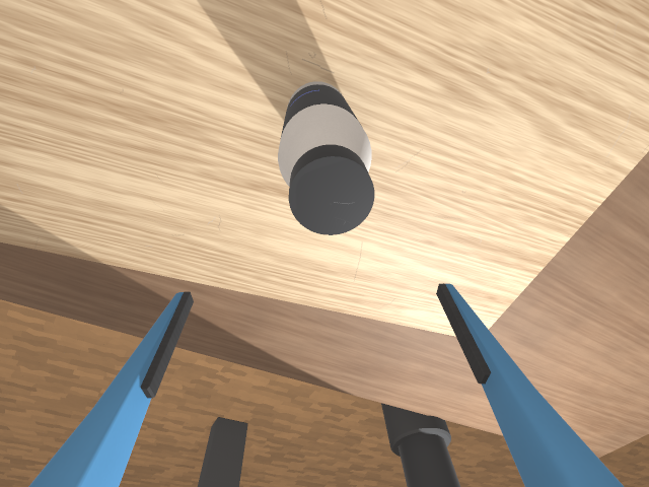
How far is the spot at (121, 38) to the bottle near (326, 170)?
17.8 centimeters
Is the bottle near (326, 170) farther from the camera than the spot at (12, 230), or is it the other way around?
the spot at (12, 230)
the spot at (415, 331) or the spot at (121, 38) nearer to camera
the spot at (121, 38)
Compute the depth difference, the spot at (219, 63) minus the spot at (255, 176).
-4.2 centimeters
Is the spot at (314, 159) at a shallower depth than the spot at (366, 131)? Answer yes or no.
yes
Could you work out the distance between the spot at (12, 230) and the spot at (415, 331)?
38.2 centimeters
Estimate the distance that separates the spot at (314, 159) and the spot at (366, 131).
14.0 centimeters
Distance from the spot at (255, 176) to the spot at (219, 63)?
7.6 centimeters
